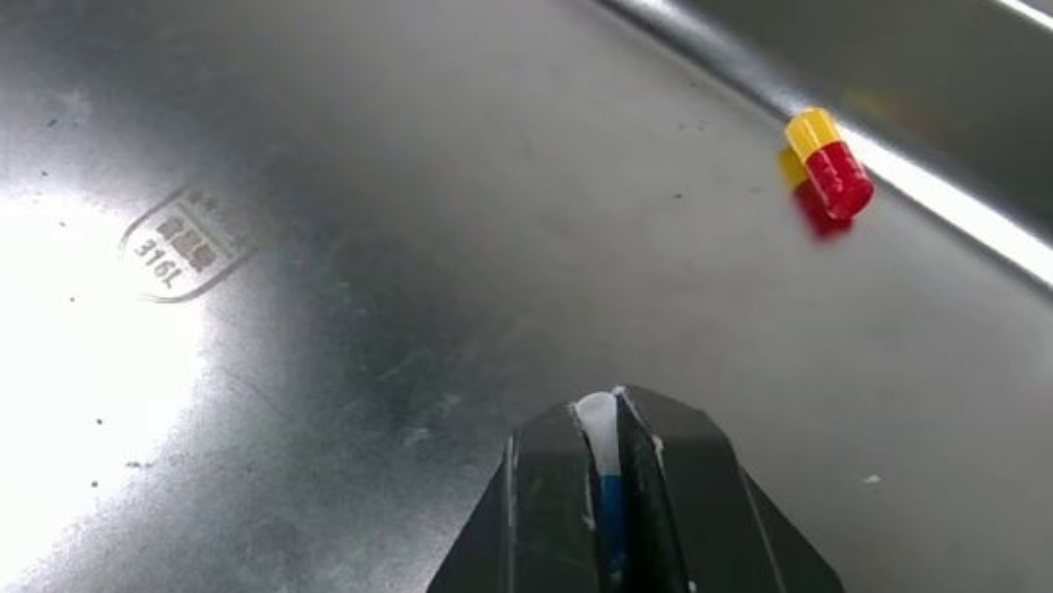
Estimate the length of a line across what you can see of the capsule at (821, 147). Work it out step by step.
Physical span ≈ 1.9 cm
Opposite edges: (801, 112), (858, 212)
Apparent span = √((858 − 801)² + (212 − 112)²) = 115 px
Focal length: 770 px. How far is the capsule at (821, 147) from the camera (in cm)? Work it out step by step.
Distance = focal length × physical span ÷ apparent span = 770 × 1.9 ÷ 115 = 12.7 cm
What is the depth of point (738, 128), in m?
0.128
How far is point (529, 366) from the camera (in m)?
0.110
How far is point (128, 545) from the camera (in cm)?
9.9
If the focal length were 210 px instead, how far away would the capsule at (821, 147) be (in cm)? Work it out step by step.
Distance = focal length × physical span ÷ apparent span = 210 × 1.9 ÷ 115 = 3.5 cm
